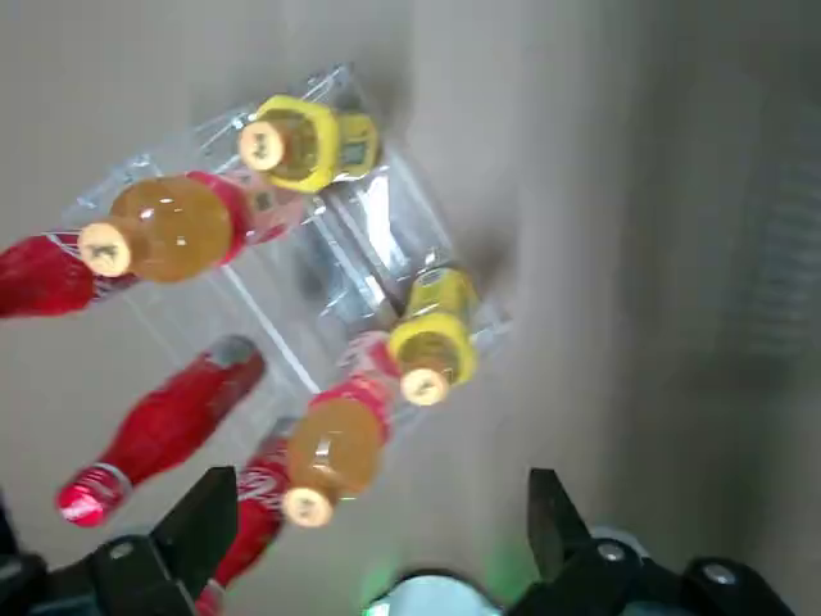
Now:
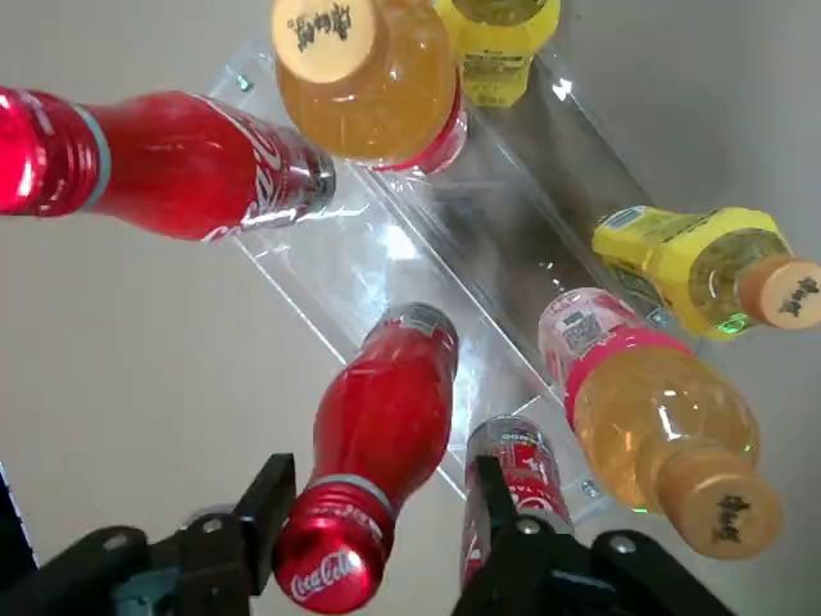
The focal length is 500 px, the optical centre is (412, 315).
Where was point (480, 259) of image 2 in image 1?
[334, 285]
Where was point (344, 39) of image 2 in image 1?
[114, 258]
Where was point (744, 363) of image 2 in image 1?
[520, 391]
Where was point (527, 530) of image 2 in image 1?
on the gripper
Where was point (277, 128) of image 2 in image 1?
hidden
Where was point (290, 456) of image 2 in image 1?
on the gripper
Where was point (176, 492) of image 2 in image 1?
[99, 418]
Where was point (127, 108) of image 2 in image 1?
[7, 266]
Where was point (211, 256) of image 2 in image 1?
hidden
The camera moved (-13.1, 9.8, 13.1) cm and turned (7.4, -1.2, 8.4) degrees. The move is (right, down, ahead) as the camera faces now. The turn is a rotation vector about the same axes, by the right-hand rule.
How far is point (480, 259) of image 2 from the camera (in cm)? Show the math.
Match in image 1: (334, 285)
Lens distortion: small
With the camera's turn undone = (334, 285) rotated by (-7.4, 1.2, -8.4) degrees = (346, 360)
Shift in x = 346 - 480 = -134 px
Pixels from centre = 346 - 412 = -66 px
Depth = (focal length * move right - pixels from centre * move ahead) / shift = (500 * (-13.1) - (-66) * 13.1) / (-134) = (-6550 - (-864.6)) / (-134) = -5685.4 / (-134) = 42.4 cm
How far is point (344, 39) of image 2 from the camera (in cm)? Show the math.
Match in image 1: (114, 258)
Lens distortion: small
With the camera's turn undone = (114, 258) rotated by (-7.4, 1.2, -8.4) degrees = (128, 366)
Shift in y = 366 - 39 = 327 px
Pixels from centre = 366 - 315 = 51 px
Depth = (focal length * move down - pixels from centre * move ahead) / shift = (500 * 9.8 - 51 * 13.1) / 327 = (4900 - 668.1) / 327 = 4231.9 / 327 = 12.9 cm
